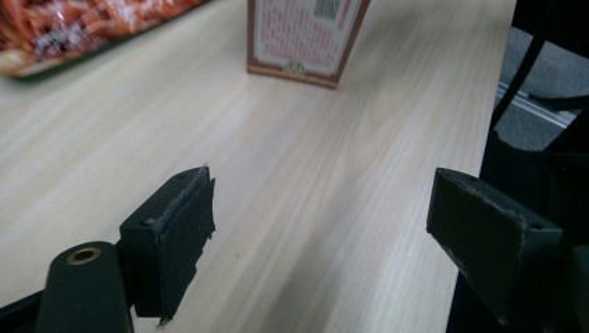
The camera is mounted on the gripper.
- What's the camera depth reading for the point at (461, 151)?
- 18.7cm
- what depth is the point at (213, 139) at
- 16.5cm
- In this picture, how far from the camera is the point at (36, 92)?
- 16.3cm
- what is distance of the point at (389, 179) to the camera
- 17.0cm
- The point at (50, 17) or the point at (35, 175): which one is farther away from the camera?
- The point at (50, 17)
- Estimate how far from the lens the point at (114, 20) is.
- 18.8cm
